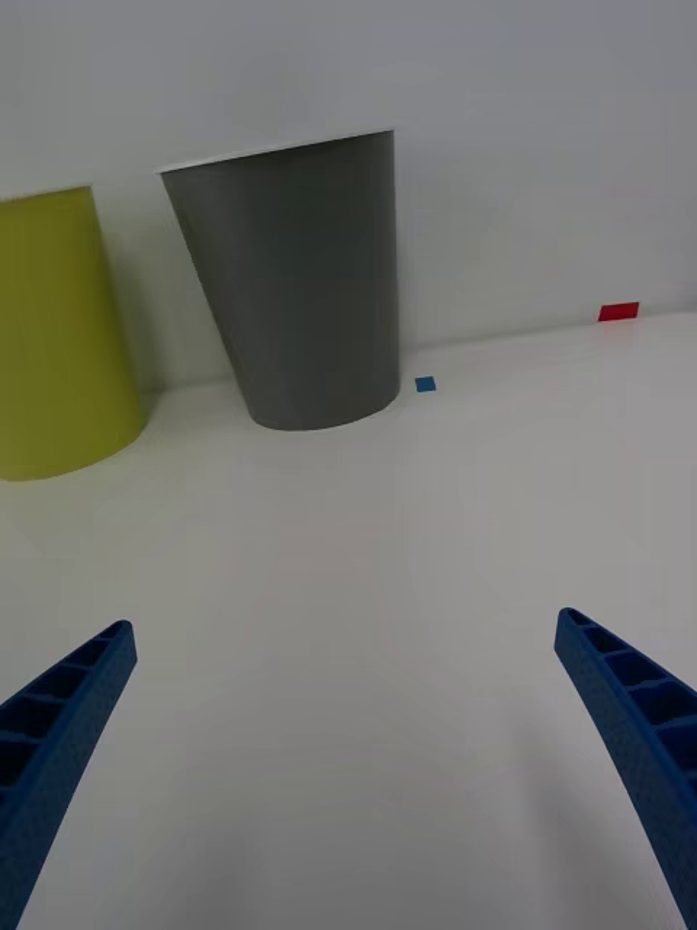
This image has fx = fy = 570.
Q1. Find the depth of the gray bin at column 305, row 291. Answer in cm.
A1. The camera is 45.8 centimetres from the gray bin at column 305, row 291.

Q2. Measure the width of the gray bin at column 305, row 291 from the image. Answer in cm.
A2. I'd put it at 16.7 centimetres.

